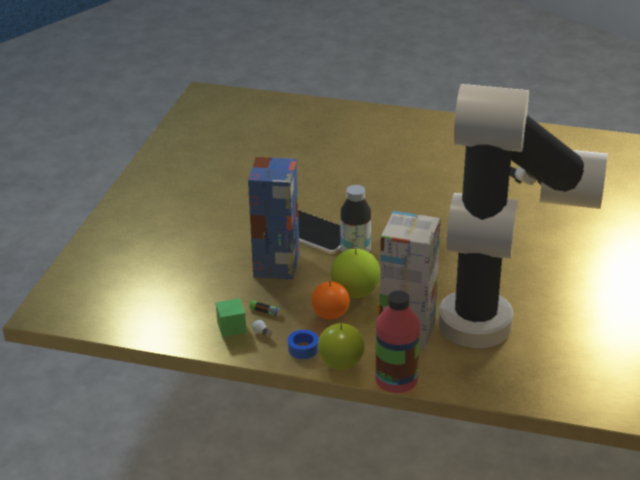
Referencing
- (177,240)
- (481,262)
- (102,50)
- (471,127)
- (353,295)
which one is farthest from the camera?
(102,50)

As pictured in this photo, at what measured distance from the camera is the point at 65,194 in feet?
11.348

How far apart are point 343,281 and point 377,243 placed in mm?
187

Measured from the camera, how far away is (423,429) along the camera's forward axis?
267.1 cm

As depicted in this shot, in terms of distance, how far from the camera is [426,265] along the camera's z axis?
5.965 ft

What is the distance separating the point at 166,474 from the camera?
8.432ft

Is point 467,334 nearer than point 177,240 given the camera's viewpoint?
Yes

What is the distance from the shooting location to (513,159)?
181.7cm

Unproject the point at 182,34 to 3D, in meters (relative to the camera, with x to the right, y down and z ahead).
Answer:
(-0.471, -0.704, 4.294)

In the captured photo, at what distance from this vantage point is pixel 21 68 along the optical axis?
4096 mm

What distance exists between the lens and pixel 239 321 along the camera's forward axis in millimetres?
1932

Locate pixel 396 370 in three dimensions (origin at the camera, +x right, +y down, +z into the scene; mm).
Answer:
(110, 188, 1804)

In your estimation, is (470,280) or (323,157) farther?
(323,157)

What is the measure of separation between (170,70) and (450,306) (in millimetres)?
2334

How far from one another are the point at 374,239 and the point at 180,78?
2015 mm

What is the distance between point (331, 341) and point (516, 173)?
473 mm

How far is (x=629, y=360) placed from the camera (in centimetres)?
188.2
